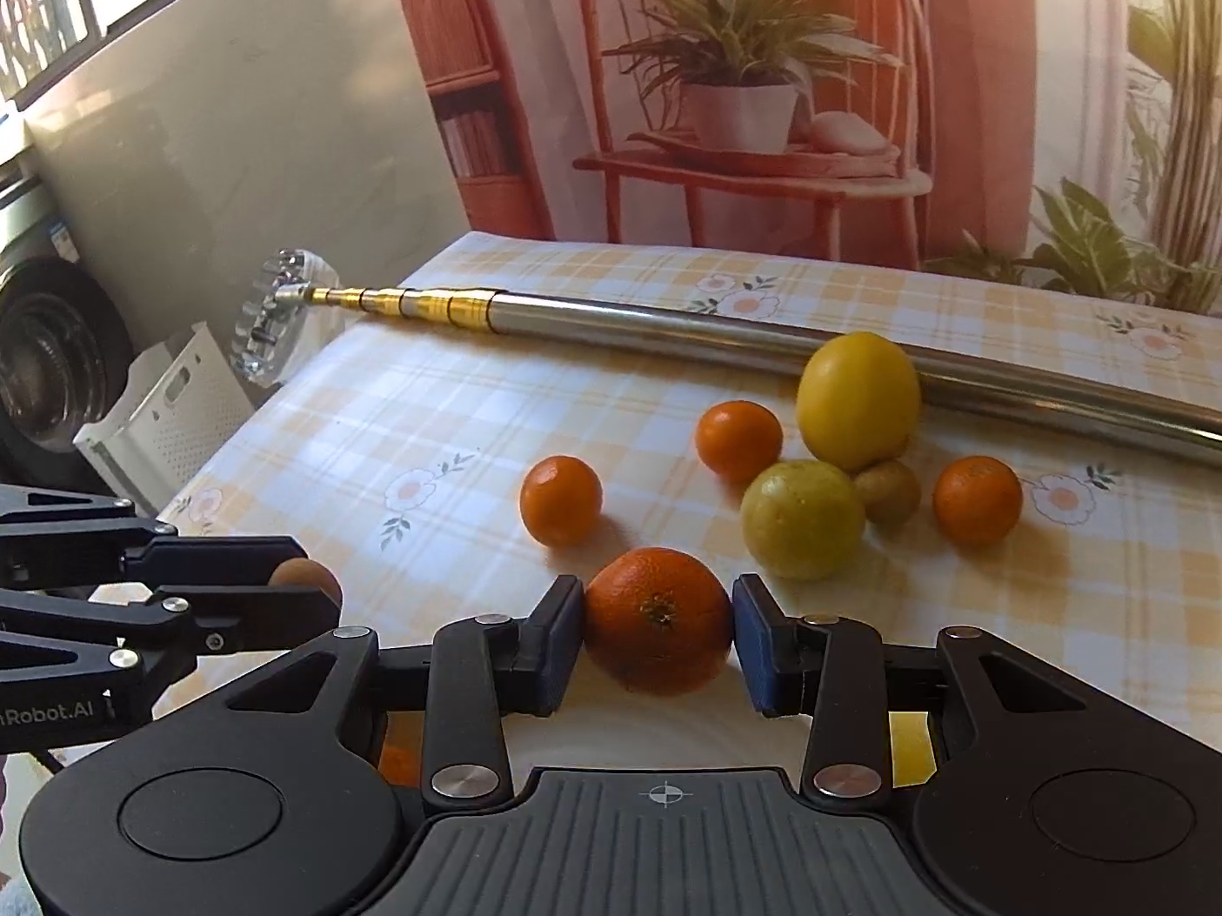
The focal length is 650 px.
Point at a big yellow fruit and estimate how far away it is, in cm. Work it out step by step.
Location: (858, 401)
Edge pixels: (802, 375), (916, 429)
Apparent size = sqrt((916 - 802)^2 + (429 - 375)^2) = 126 px
Physical size: about 5.4 cm
Depth = focal length * physical size / apparent size = 650 * 5.4 / 126 = 27.9 cm
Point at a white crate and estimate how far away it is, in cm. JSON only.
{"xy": [174, 405], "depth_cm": 92.1}
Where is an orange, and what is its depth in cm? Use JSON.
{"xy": [657, 620], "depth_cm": 12.8}
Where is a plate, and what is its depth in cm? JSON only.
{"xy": [652, 732], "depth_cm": 20.4}
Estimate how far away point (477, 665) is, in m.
0.09
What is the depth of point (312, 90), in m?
0.98
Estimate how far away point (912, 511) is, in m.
0.25
